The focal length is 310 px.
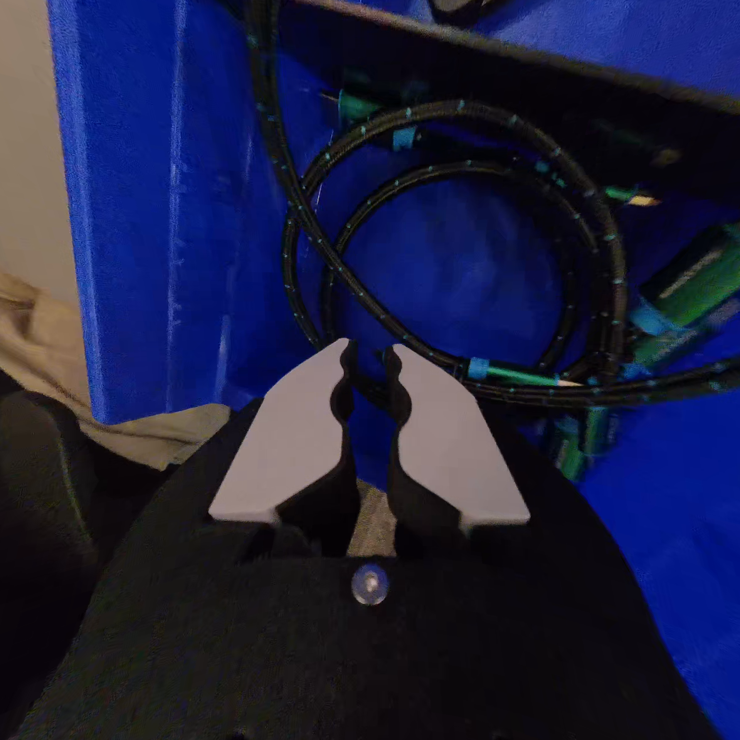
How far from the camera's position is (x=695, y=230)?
0.112m

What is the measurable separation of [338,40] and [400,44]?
0.021 meters

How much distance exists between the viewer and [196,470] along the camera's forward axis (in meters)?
0.071

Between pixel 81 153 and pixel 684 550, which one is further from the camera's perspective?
pixel 684 550

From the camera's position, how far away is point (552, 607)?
0.047m

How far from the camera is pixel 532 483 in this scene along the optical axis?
7.0 cm

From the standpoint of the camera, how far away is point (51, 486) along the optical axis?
0.234 meters

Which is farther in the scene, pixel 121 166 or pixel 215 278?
pixel 215 278

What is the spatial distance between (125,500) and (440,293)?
0.362m

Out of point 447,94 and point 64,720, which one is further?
point 447,94

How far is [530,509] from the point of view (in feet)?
0.212

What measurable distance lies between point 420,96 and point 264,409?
0.109 m

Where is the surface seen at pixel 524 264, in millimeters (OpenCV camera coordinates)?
(71, -48, 143)

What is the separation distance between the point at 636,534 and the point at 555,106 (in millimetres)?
147

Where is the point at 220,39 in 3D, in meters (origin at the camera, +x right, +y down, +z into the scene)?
(-0.044, -0.098, 0.092)

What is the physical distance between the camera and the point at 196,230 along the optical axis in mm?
113

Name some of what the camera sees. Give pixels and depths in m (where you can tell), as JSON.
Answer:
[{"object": "green plug", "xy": [516, 374], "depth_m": 0.115}, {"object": "blue bin", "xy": [160, 200], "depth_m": 0.099}, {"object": "braided cable", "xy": [391, 324]}]

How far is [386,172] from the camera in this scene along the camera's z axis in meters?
0.147
